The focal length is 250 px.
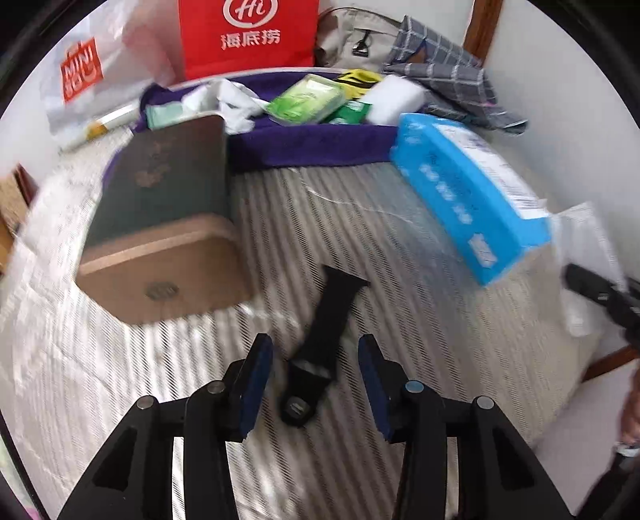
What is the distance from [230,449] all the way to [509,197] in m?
0.231

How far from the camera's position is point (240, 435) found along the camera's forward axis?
0.062 metres

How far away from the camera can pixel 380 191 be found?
196mm

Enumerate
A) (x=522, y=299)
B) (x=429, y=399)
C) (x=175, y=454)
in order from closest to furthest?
(x=429, y=399)
(x=175, y=454)
(x=522, y=299)

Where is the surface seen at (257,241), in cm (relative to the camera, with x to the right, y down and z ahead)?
(-3.8, -2.4, 15.8)

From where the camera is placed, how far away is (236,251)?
96mm

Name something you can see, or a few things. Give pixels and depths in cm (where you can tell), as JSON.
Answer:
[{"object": "red paper bag", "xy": [248, 35]}, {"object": "black strap", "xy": [324, 331], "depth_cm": 13.3}, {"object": "grey checked cloth", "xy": [444, 68]}, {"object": "blue tissue pack", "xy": [468, 191], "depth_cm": 14.0}, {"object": "white block", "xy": [395, 95], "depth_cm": 20.5}, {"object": "dark green box", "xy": [161, 188], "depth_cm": 8.9}]

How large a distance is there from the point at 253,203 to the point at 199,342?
0.107 metres

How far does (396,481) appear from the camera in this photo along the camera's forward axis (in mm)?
94

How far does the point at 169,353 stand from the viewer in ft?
0.381

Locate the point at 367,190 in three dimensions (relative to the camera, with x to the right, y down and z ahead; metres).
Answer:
(0.044, -0.074, 0.195)

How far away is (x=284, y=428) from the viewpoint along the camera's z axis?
10.6 centimetres

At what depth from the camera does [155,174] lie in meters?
0.094

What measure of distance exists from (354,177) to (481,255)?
0.409 feet

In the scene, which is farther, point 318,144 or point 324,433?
point 318,144

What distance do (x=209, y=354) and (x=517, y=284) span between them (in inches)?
9.70

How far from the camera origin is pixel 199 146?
109mm

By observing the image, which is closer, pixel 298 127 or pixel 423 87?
pixel 298 127
